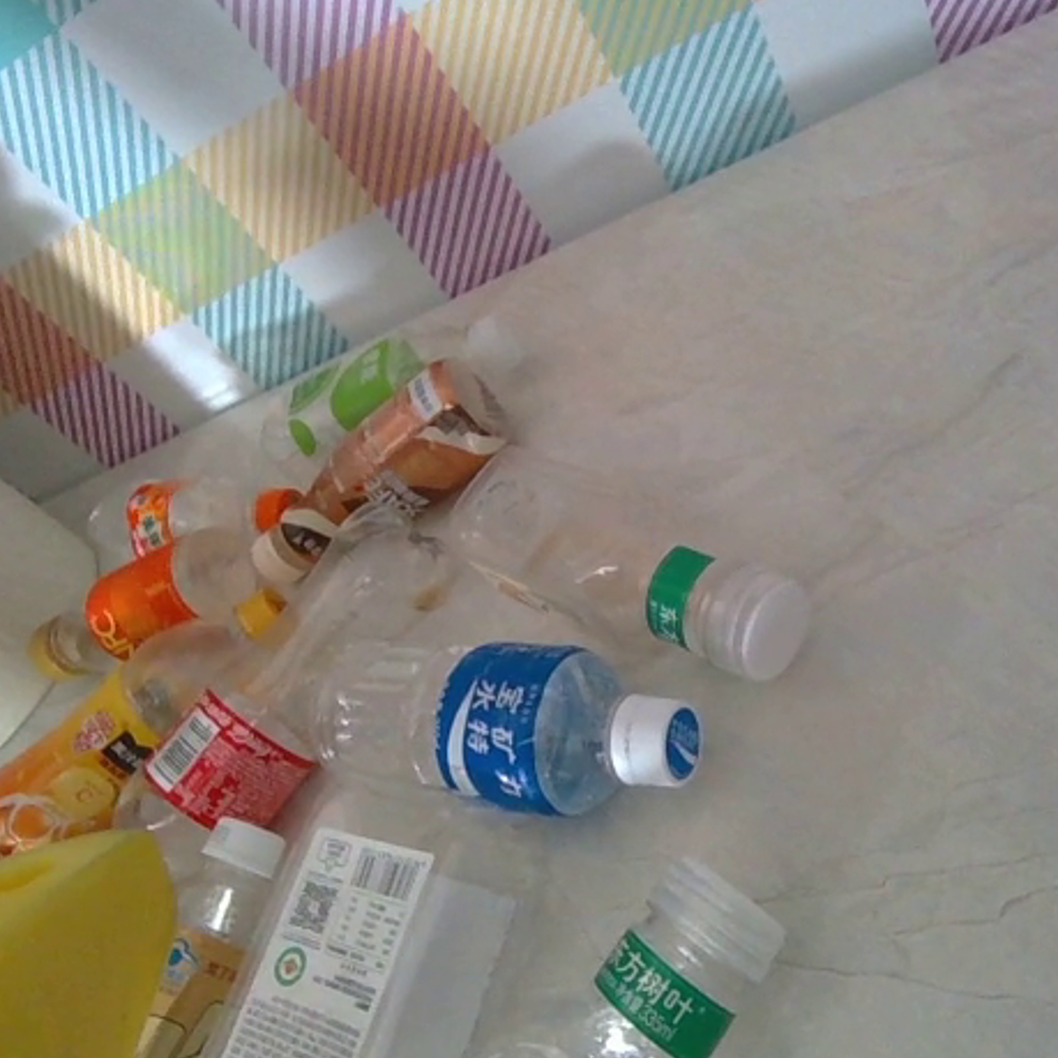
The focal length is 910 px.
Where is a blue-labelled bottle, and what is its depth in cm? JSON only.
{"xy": [515, 724], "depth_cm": 31.5}
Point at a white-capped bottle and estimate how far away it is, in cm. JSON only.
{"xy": [572, 545], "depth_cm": 44.1}
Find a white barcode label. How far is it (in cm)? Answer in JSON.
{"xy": [326, 964], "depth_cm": 31.1}
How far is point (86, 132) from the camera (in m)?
0.550
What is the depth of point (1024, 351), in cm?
38.0
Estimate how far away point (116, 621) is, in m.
0.509
